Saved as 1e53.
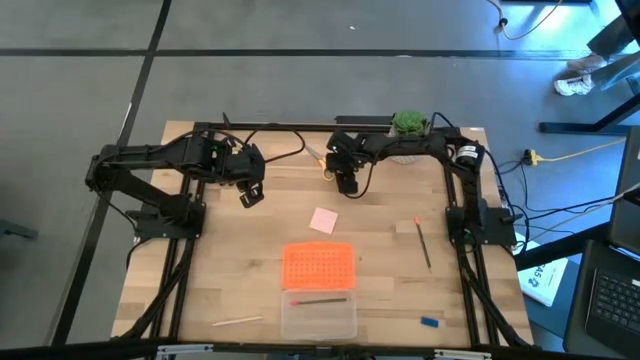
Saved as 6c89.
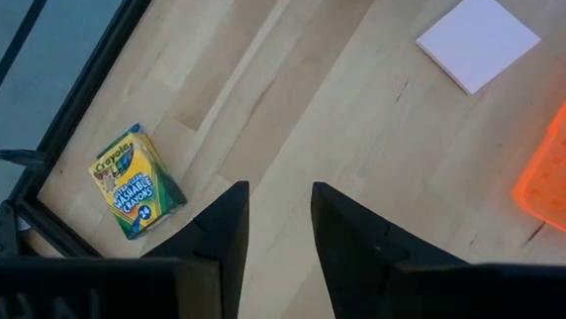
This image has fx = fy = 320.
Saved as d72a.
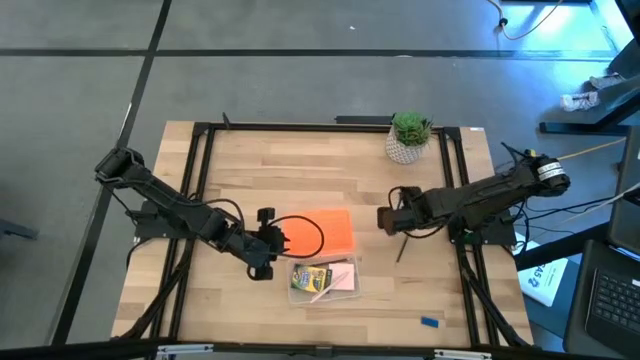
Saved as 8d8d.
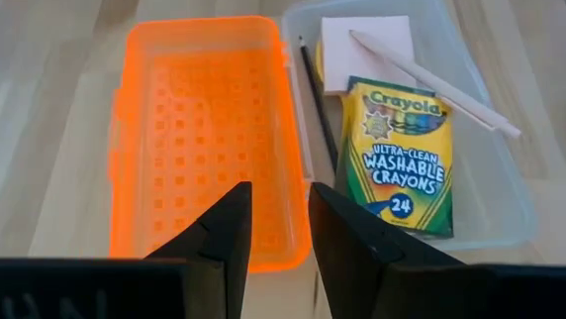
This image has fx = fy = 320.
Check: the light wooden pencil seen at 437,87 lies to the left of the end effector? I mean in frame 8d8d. no
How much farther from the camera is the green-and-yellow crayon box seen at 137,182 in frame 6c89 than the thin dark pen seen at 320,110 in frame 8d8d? 8.0 cm
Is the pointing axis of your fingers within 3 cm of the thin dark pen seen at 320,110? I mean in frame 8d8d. no
